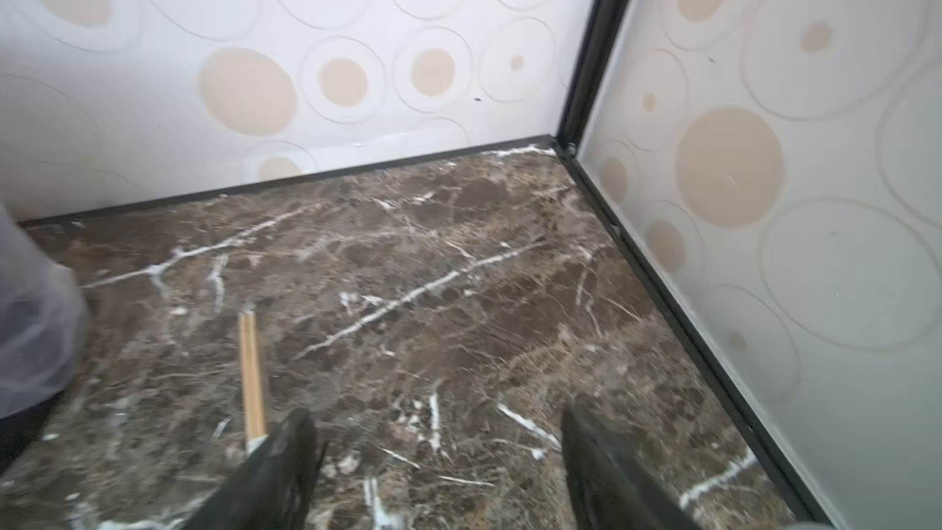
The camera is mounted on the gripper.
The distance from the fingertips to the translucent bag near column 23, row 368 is 35.3 cm.
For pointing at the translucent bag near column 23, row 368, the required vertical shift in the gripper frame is down.
